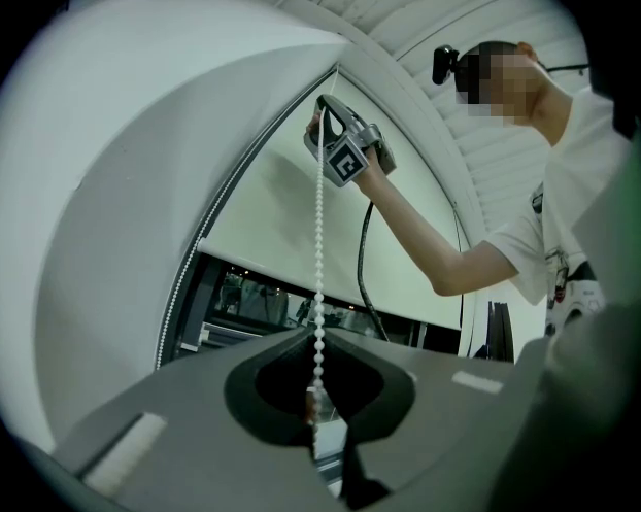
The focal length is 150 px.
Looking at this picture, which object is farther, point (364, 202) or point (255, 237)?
point (364, 202)

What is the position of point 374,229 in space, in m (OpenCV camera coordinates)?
(0.160, -0.079, 0.444)

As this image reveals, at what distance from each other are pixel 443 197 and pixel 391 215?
1362 millimetres

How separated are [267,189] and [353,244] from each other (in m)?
0.242

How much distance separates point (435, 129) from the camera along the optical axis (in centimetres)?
80.1

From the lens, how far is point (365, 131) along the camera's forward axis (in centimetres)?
21.2

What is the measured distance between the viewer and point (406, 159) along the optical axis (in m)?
0.778

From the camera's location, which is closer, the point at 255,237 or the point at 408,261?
the point at 255,237

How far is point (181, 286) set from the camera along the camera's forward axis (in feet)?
0.696

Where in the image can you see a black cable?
(360, 260)

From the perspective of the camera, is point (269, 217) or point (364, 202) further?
point (364, 202)

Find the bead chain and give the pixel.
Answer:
[318, 230]

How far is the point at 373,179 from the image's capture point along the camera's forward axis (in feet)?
0.821

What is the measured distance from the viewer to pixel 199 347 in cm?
22.7

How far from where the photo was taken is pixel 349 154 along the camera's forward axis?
205mm

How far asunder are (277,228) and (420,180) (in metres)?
0.989

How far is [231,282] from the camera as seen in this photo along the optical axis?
0.287 meters

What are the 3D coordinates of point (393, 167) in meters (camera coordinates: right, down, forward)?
(0.145, -0.176, 0.269)

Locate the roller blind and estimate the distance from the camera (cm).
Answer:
[287,219], 31.0 cm

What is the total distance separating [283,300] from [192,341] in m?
0.207
